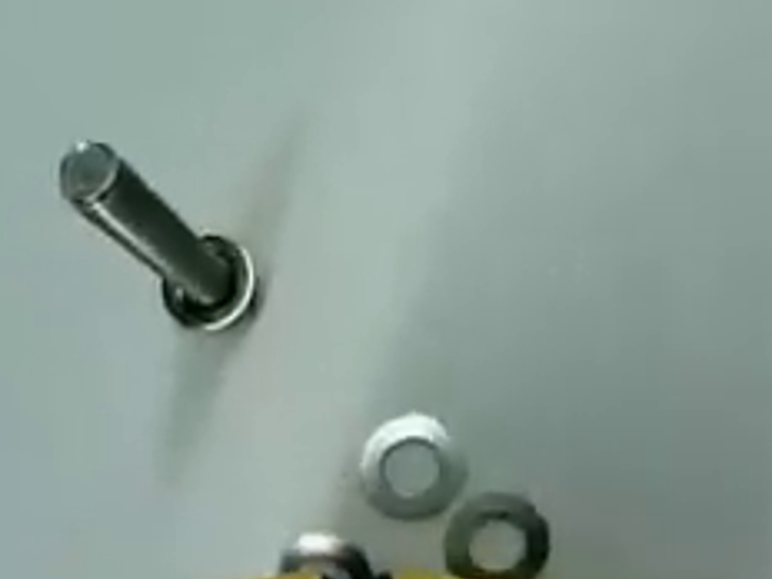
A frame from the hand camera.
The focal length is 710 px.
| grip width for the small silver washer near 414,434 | 2.0 cm |
